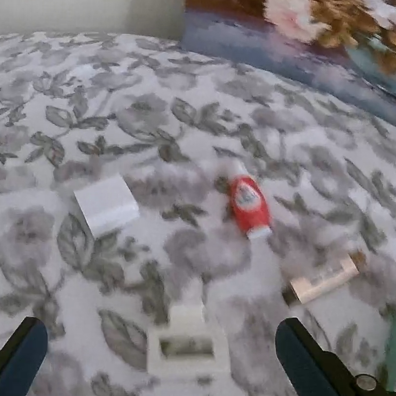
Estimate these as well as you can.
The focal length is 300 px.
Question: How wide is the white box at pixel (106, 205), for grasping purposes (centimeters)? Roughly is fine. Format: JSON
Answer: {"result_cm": 4}

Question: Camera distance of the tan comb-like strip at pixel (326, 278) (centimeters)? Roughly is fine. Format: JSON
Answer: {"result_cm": 20}

